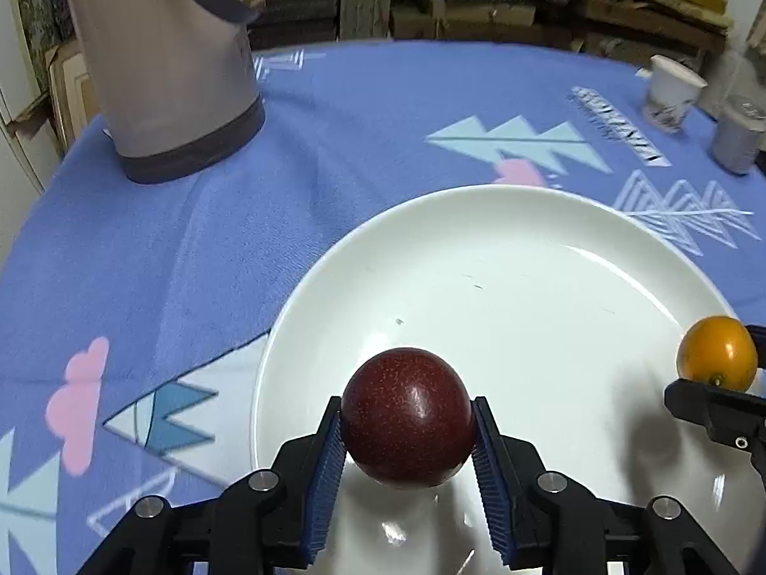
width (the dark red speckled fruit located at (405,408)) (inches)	1.4
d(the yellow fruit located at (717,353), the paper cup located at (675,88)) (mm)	394
